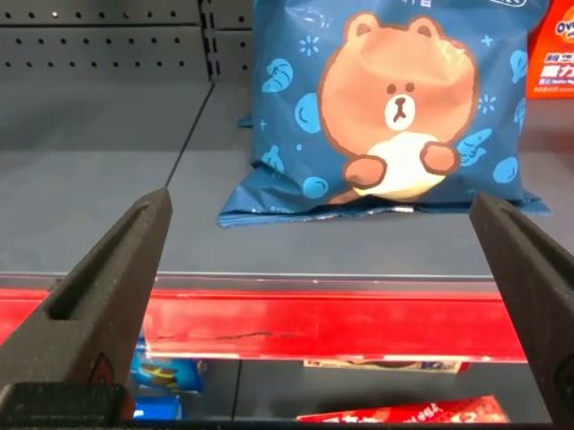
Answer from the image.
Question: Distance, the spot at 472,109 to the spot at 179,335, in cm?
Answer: The distance is about 20.8 cm.

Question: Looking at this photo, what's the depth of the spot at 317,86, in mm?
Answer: Close to 207 mm.

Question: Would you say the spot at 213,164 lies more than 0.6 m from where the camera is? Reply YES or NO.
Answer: NO

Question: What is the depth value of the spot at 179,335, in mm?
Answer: Roughly 225 mm from the viewpoint.

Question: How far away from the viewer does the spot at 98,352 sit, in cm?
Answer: Its depth is about 7.7 cm.

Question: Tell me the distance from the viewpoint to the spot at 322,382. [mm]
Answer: Somewhere near 616 mm.

